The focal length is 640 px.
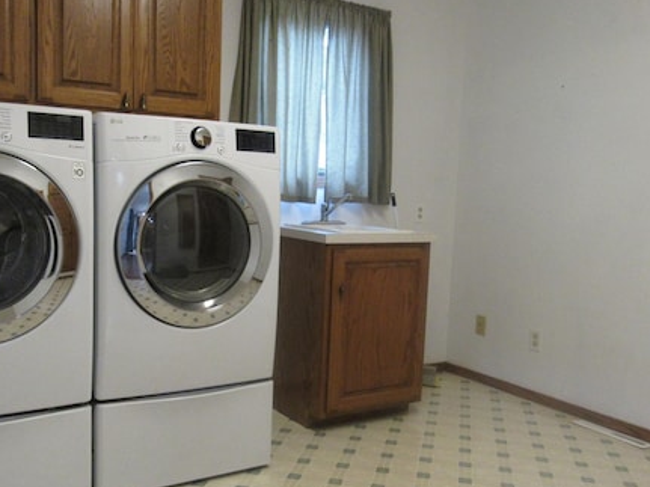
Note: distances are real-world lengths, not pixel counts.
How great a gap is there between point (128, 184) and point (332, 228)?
51.1 inches

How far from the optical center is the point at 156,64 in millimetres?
2423

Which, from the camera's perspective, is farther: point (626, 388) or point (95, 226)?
point (626, 388)

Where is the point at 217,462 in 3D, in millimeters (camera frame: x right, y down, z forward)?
(-395, 806, 2345)

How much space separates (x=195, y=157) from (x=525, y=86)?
2.09m

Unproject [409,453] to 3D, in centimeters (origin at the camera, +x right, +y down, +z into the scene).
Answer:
(35, 88, 269)

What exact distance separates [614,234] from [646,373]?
65cm

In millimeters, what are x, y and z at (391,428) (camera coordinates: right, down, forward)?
(306, 858, 2958)

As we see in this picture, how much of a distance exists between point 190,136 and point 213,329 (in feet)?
2.22

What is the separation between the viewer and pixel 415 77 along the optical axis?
3.69m

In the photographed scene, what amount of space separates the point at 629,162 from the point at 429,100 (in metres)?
1.19

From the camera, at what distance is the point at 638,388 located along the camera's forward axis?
2.97 m

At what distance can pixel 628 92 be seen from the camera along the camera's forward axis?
9.87 feet

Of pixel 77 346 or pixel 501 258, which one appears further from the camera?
pixel 501 258

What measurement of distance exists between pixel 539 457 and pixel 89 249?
1.98 m

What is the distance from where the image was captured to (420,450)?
273 centimetres

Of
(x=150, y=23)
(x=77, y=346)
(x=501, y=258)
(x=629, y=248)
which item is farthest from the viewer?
(x=501, y=258)

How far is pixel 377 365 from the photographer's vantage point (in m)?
2.97

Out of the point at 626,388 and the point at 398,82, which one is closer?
the point at 626,388

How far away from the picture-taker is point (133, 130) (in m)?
2.07

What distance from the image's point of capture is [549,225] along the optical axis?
3.36 m

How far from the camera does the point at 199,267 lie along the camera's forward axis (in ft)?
7.50

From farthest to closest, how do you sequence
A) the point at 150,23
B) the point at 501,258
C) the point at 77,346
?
the point at 501,258 → the point at 150,23 → the point at 77,346
